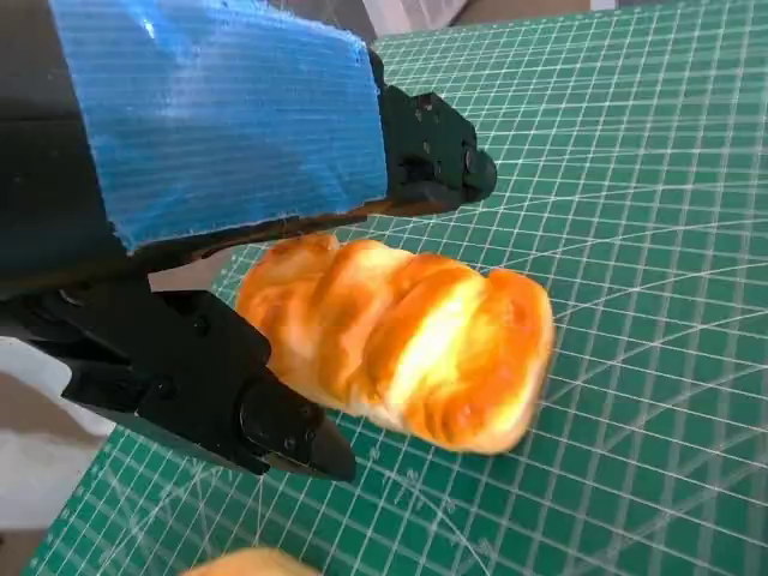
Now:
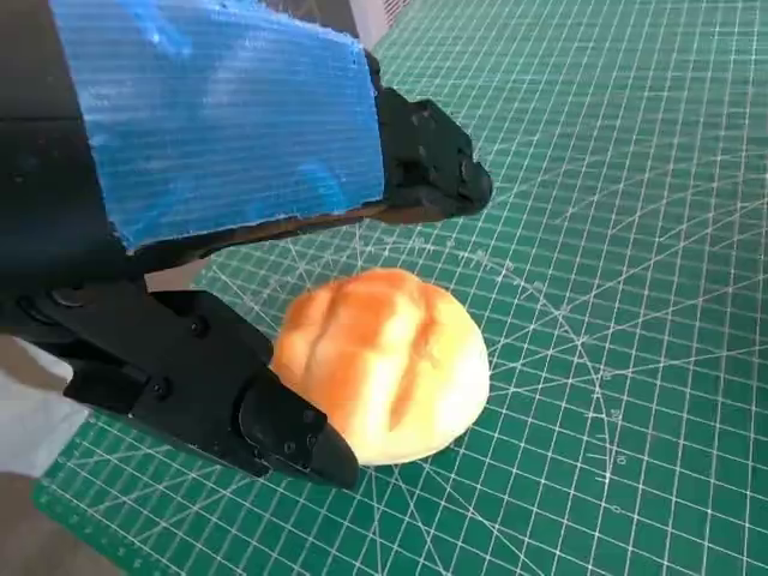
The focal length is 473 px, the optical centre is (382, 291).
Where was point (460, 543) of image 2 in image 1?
out of view
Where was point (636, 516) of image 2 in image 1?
out of view
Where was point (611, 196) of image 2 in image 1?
[602, 381]
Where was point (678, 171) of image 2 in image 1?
[708, 336]
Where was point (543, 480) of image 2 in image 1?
out of view
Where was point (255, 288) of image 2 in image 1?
[144, 505]
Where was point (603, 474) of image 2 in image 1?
out of view
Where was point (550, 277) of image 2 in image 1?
[503, 536]
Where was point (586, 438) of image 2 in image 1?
out of view
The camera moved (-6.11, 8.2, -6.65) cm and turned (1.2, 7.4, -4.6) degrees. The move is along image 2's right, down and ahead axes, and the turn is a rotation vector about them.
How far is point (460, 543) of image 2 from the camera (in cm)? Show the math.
Same point in image 1: out of view, so can't triangulate
Depth ≈ 15.3 cm
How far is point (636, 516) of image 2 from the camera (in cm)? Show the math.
Same point in image 1: out of view, so can't triangulate
Depth ≈ 14.6 cm
